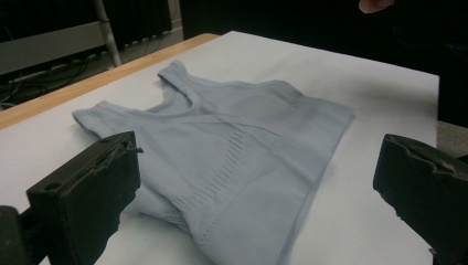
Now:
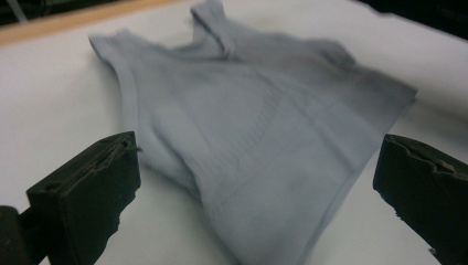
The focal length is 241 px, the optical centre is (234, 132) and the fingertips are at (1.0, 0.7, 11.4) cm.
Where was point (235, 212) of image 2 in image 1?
[219, 235]
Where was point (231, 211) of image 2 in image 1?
[215, 235]
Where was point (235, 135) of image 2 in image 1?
[210, 173]
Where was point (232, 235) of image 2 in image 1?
[219, 254]
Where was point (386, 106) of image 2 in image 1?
[331, 127]
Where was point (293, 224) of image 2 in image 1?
[268, 236]
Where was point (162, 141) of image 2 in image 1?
[151, 190]
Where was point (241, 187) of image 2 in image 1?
[221, 214]
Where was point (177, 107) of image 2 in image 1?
[159, 160]
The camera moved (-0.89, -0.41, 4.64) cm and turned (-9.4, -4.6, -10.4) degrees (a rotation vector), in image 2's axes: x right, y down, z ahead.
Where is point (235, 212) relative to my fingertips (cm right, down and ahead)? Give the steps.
Match in image 1: (219, 235)
Lens distortion: small
Corrected for the turn = (219, 235) rotated by (9.4, 4.6, 10.4) degrees = (225, 188)
Disparity in y = 188 - 212 = -24 px
Pixels from centre = 188 - 132 = 56 px
Depth = (focal length × move down - pixels from centre × move ahead) / disparity = (241 × (-0.41) - 56 × 4.64) / (-24) = (-98.81 - 259.84) / (-24) = -358.65 / (-24) = 14.9 cm
Right of the camera = (x - centre x) × depth / focal length = (235 - 234) × 14.9 / 241 = 0.1 cm
Down from the camera = (y - centre y) × depth / focal length = (212 - 132) × 14.9 / 241 = 4.9 cm
Offset = (right, down, depth) - fingertips = (0.1, 4.9, 14.9) - (1.0, 0.7, 11.4) = (-0.9, 4.2, 3.5) cm
Would closing now pinch that exact spot? no
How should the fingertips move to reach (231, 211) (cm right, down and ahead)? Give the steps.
Match in image 1: (215, 235)
Lens distortion: small
Corrected for the turn = (215, 235) rotated by (9.4, 4.6, 10.4) degrees = (221, 188)
Disparity in y = 188 - 211 = -23 px
Pixels from centre = 188 - 132 = 56 px
Depth = (focal length × move down - pixels from centre × move ahead) / disparity = (241 × (-0.41) - 56 × 4.64) / (-23) = (-98.81 - 259.84) / (-23) = -358.65 / (-23) = 15.6 cm
Right of the camera = (x - centre x) × depth / focal length = (231 - 234) × 15.6 / 241 = -0.2 cm
Down from the camera = (y - centre y) × depth / focal length = (211 - 132) × 15.6 / 241 = 5.1 cm
Offset = (right, down, depth) - fingertips = (-0.2, 5.1, 15.6) - (1.0, 0.7, 11.4) = (-1.2, 4.4, 4.2) cm
Would closing now pinch that exact spot? no
